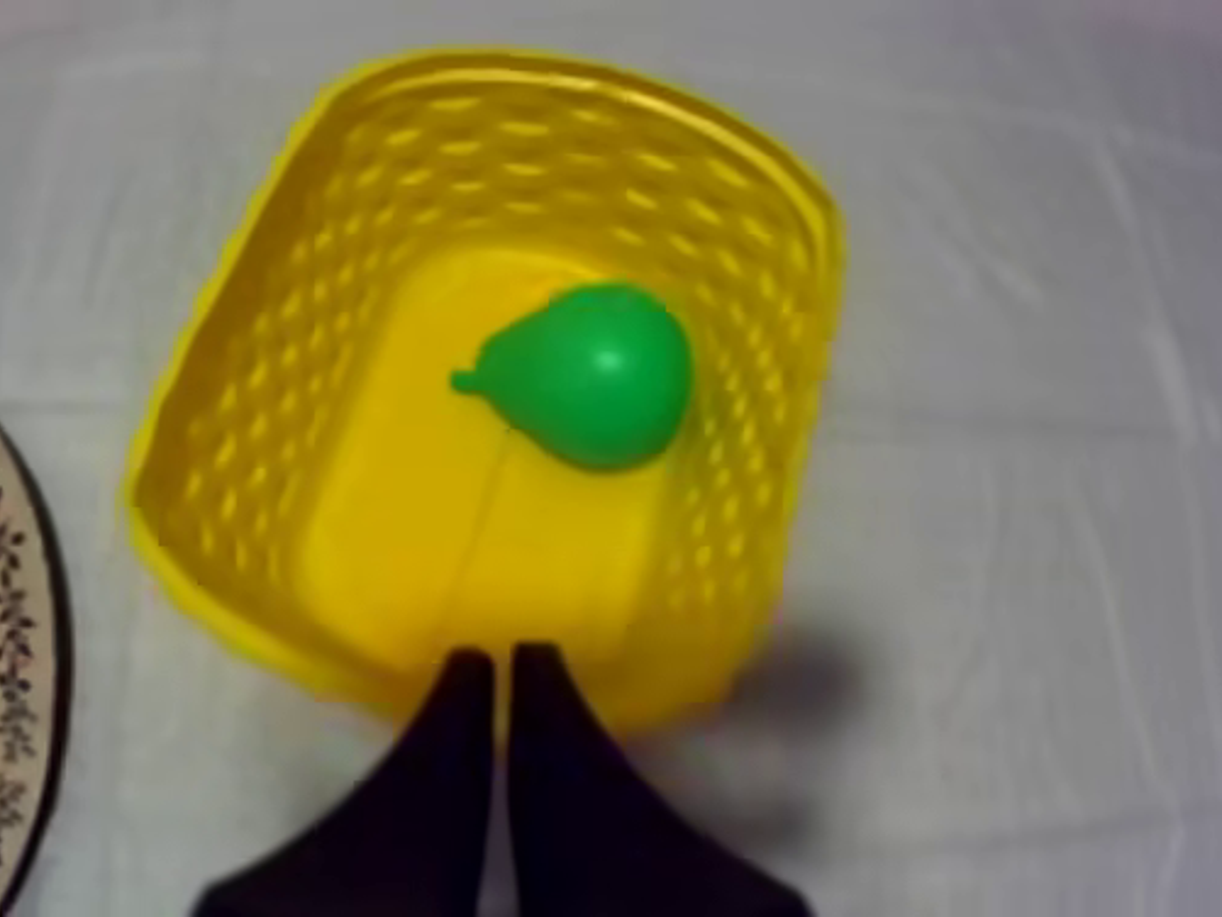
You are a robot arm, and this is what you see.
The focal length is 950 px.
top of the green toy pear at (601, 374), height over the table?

1.9 inches

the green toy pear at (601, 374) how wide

2.7 inches

